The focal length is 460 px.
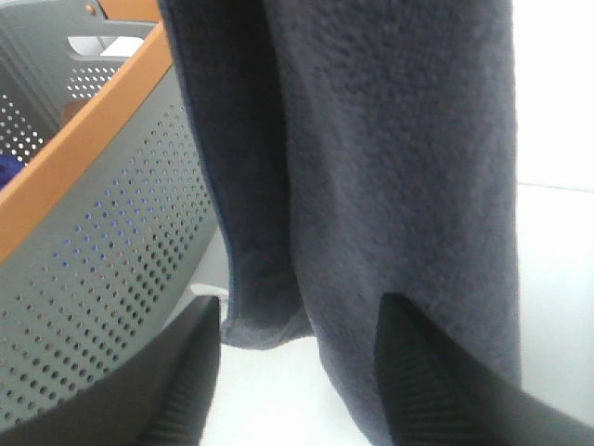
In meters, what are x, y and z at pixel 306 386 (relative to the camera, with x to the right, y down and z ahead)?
(0.007, 0.132, 0.345)

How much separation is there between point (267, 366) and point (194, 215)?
14.7cm

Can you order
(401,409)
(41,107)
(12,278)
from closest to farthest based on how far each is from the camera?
(401,409), (12,278), (41,107)

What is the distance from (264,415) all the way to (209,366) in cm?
25.8

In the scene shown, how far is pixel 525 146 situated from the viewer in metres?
0.441

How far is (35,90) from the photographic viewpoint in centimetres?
50.9

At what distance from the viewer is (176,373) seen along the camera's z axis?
0.082 meters

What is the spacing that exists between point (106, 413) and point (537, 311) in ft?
1.141

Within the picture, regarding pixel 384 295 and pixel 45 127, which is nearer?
pixel 384 295

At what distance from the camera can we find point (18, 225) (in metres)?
0.239

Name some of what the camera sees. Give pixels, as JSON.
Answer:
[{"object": "towel", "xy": [371, 158]}]

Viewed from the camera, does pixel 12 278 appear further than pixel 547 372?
No

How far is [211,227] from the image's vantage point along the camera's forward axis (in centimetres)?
45.5

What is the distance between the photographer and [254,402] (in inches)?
13.57

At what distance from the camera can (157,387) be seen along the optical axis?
75mm

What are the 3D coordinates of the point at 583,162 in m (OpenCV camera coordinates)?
(0.260, -0.041, 0.426)

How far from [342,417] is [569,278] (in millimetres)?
201

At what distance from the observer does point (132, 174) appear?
32.2cm
